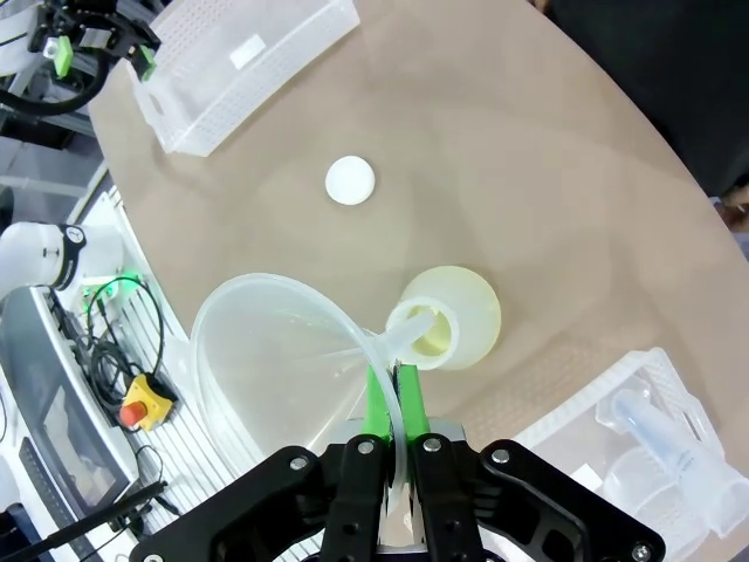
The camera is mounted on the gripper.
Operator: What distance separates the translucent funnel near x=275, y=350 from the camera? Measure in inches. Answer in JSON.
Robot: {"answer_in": 6.9}
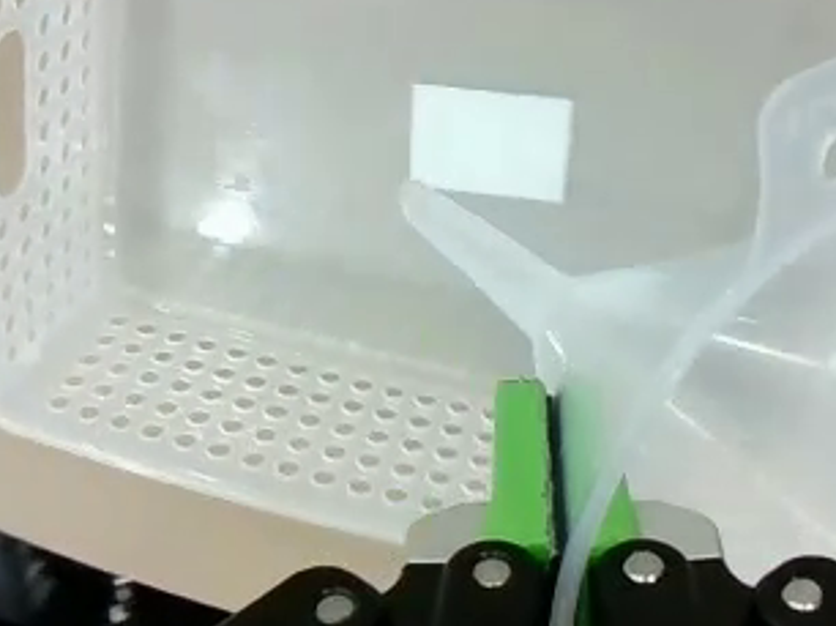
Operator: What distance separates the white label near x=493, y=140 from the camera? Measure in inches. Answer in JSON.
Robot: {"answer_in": 12.4}
